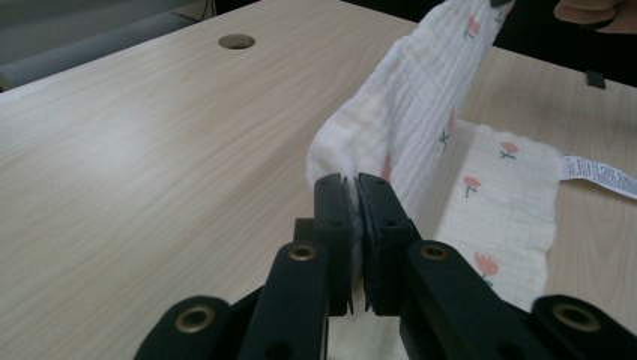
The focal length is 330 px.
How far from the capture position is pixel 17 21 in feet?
3.61

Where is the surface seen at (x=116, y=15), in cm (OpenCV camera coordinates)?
(-83.6, -68.1, 133.6)

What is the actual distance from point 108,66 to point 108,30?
1260 mm

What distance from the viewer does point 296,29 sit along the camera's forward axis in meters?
0.48

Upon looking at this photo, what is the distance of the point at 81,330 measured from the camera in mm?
179

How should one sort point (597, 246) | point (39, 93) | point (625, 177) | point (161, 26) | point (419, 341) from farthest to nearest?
point (161, 26) > point (39, 93) > point (625, 177) > point (597, 246) > point (419, 341)

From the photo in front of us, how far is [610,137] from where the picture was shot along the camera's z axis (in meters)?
0.35

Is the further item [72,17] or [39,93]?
[72,17]

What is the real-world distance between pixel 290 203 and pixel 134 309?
0.400 feet

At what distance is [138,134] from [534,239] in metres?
0.34

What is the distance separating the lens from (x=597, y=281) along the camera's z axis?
22.5 cm

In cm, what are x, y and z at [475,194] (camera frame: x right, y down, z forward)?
(13.2, 1.2, 27.4)

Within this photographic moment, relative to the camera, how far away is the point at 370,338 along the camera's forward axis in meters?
0.19

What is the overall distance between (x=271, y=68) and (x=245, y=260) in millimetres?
262

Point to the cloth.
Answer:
(419,96)

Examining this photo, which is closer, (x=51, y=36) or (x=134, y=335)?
(x=134, y=335)

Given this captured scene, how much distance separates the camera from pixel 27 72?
121.4 cm

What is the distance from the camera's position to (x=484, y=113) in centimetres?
36.3
